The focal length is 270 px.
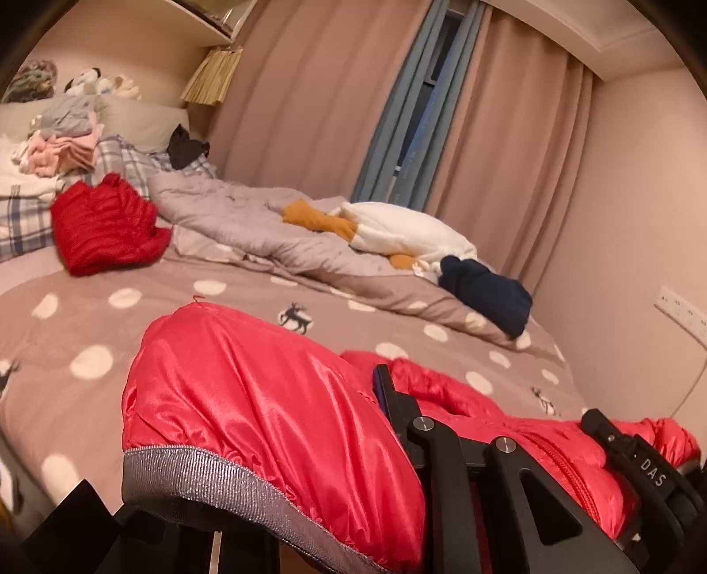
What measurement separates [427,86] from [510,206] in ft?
2.41

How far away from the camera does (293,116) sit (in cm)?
108.5

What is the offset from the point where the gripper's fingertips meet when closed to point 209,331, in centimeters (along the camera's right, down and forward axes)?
(-4.7, -2.6, -5.0)

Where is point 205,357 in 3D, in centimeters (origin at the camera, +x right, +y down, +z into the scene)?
(-4.4, 1.6, 7.2)

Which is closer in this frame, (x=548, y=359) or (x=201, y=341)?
(x=201, y=341)

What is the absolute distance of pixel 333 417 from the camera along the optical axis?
0.07 meters

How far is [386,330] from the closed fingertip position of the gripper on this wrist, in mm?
391

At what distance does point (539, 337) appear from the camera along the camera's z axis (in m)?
0.65

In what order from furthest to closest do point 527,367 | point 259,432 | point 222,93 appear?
point 222,93, point 527,367, point 259,432

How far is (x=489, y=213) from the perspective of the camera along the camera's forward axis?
3.792ft

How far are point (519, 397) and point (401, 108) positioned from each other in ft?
4.07

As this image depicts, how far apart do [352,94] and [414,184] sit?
54.6 cm

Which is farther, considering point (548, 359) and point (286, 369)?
point (548, 359)

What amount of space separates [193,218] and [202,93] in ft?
3.09

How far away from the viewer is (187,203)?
659 millimetres

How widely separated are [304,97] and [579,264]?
60.88 inches

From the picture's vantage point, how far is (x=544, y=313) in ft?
3.77

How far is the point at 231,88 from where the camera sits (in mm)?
1006

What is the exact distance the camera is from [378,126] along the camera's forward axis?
108.0 centimetres

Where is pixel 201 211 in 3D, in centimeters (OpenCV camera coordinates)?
(-43.0, -26.3, 65.8)

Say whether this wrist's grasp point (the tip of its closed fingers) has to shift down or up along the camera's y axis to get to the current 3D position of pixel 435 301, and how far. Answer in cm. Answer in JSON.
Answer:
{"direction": "up", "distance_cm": 4.0}

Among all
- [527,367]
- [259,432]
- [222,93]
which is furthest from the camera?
[222,93]

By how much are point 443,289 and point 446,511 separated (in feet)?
2.05

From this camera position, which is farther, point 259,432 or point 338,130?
point 338,130

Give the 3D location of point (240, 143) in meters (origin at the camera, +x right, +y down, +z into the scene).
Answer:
(-0.579, -0.828, 1.149)

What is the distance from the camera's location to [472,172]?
3.574 ft

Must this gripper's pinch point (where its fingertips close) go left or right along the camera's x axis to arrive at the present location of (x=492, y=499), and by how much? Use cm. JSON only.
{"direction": "right", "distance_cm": 3.9}
